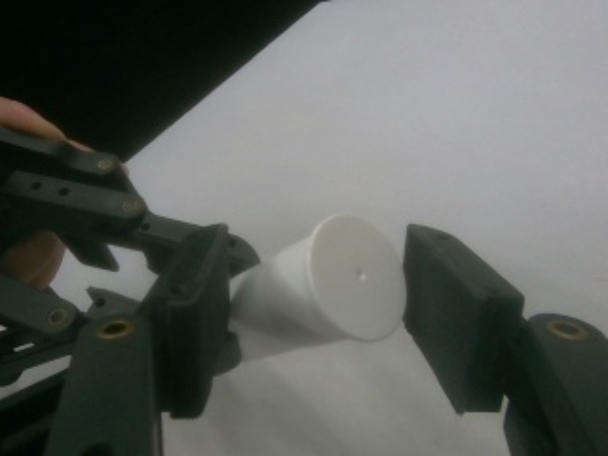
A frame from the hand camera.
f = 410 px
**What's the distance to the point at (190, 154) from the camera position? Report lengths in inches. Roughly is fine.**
15

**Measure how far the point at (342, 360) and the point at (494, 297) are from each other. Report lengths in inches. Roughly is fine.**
4

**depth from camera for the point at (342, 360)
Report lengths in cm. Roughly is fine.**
17

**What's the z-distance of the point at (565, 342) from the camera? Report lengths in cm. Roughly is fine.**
6

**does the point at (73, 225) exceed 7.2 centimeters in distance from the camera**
Yes

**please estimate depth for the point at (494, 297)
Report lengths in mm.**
68

